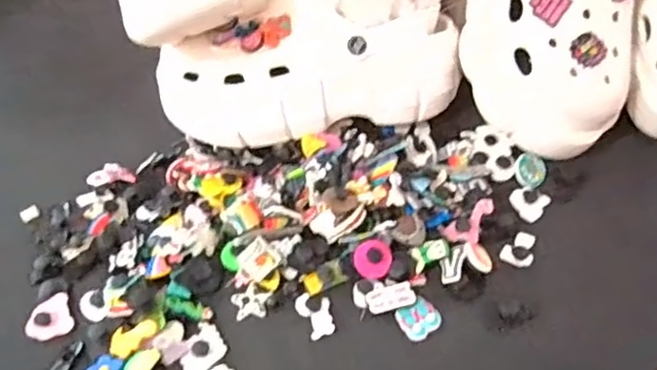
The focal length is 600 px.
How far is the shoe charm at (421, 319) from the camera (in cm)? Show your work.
Edge pixels: (402, 333), (438, 311)
Physical size ~ 2.8 cm
Size in pixels = sqrt((438 - 402)**2 + (333 - 311)**2) = 42 px
Depth = focal length * physical size / size in pixels = 600 * 2.8 / 42 = 40.0 cm
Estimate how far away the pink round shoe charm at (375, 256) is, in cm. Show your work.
Edge pixels: (372, 238), (372, 281)
Physical size ~ 3.0 cm
Size in pixels = 281 - 238 = 43 px
Depth = focal length * physical size / size in pixels = 600 * 3.0 / 43 = 41.9 cm
